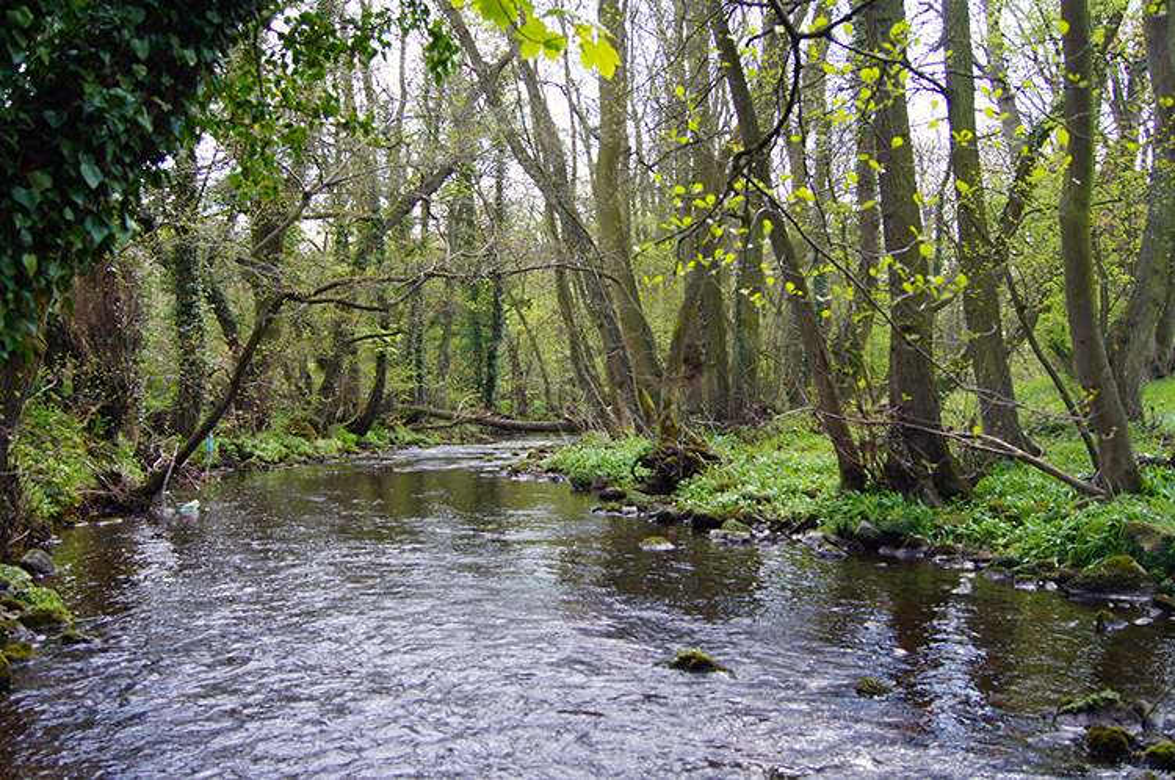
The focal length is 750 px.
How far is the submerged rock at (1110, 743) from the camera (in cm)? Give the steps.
Opposite edges: (1085, 744), (1137, 744)
True size ≈ 27.3 cm
Size in the image = 1137 - 1085 = 52 px
Depth = focal length × true size / size in the image = 750 × 27.3 / 52 = 393.8 cm
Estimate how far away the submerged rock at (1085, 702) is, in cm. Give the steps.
Opposite edges: (1056, 711), (1120, 695)
True size ≈ 38.1 cm
Size in the image = √((1120 - 1056)² + (711 - 695)²) = 66 px
Depth = focal length × true size / size in the image = 750 × 38.1 / 66 = 433.0 cm
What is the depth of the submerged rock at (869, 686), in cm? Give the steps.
Opposite edges: (853, 684), (891, 691)
True size ≈ 24.8 cm
Size in the image = √((891 - 853)² + (691 - 684)²) = 39 px
Depth = focal length × true size / size in the image = 750 × 24.8 / 39 = 476.9 cm
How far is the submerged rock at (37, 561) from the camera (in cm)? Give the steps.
Opposite edges: (18, 564), (54, 564)
True size ≈ 37.9 cm
Size in the image = 54 - 18 = 36 px
Depth = focal length × true size / size in the image = 750 × 37.9 / 36 = 789.6 cm
